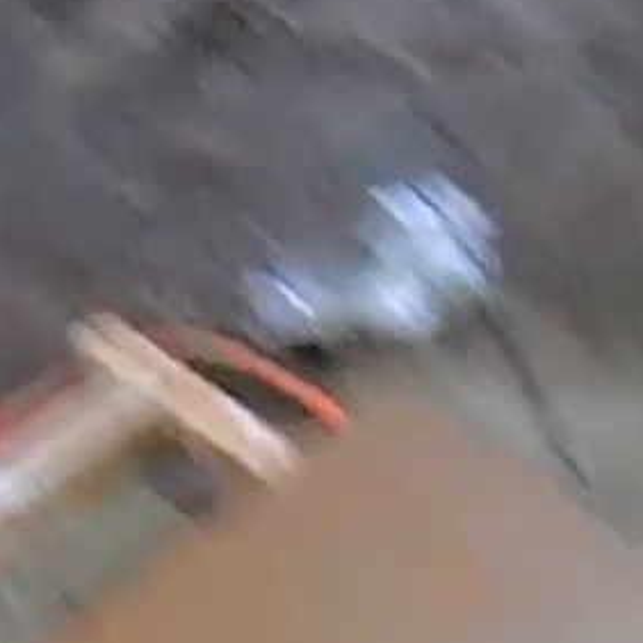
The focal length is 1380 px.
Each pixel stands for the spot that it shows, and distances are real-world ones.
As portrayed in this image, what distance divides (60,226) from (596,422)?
71.0 cm

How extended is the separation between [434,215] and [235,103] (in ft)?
1.113

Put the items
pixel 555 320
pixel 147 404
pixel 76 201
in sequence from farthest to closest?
pixel 76 201
pixel 555 320
pixel 147 404

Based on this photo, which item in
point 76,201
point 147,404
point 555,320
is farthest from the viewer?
point 76,201

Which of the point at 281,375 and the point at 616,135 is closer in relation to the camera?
the point at 281,375

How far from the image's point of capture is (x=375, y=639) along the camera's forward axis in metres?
1.290

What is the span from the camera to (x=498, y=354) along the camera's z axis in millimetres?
1521

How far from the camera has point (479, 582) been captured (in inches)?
52.07

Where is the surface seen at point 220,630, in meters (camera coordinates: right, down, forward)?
(-0.093, 0.285, 1.262)

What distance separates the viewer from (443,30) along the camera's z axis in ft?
6.215

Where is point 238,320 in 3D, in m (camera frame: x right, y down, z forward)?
(-0.093, -0.001, 1.553)

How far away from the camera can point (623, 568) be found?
4.378ft

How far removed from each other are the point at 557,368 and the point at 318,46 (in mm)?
605

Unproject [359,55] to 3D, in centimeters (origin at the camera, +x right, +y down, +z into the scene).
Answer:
(4.8, -34.9, 186.2)

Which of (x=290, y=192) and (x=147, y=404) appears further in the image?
(x=290, y=192)

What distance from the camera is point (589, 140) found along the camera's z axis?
1.814m

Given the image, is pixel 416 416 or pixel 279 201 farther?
pixel 279 201

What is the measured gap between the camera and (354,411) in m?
1.456

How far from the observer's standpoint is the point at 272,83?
5.959ft

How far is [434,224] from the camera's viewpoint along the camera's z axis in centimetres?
160.3

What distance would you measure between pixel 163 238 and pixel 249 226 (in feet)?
0.381

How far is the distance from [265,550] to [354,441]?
0.545 ft

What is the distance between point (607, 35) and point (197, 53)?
54.1cm
